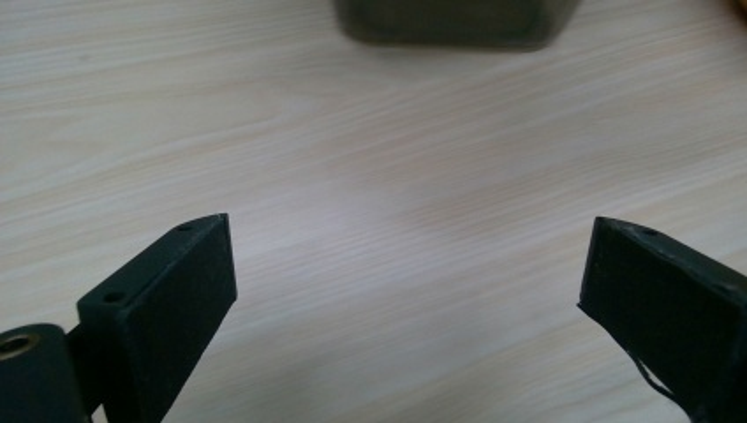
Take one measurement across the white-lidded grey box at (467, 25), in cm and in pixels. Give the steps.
Real span ≈ 12.9 cm
Endpoints: (340, 25), (564, 25)
Apparent span = 564 - 340 = 224 px
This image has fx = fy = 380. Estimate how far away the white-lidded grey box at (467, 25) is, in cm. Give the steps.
Distance from the camera = focal length × real span / apparent span = 380 × 12.9 / 224 = 21.9 cm
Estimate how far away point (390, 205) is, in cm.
15.3
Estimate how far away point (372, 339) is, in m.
0.12
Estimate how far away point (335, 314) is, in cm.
12.9
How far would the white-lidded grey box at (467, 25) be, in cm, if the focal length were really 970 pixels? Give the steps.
Distance from the camera = focal length × real span / apparent span = 970 × 12.9 / 224 = 55.9 cm
